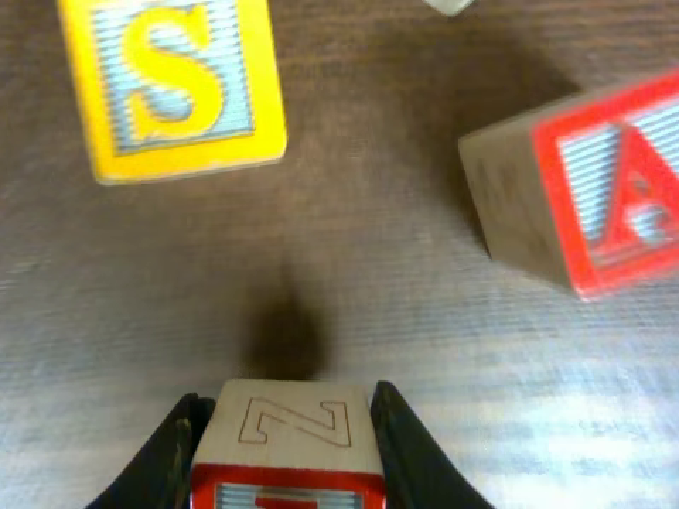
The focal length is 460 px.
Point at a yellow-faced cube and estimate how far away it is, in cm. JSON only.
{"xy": [171, 85], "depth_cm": 7.1}
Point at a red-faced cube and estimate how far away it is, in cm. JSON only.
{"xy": [617, 178], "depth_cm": 7.3}
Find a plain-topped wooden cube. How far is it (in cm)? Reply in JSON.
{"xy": [285, 423], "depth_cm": 8.2}
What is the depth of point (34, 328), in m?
0.110
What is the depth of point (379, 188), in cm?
10.4
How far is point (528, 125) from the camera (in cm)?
7.3
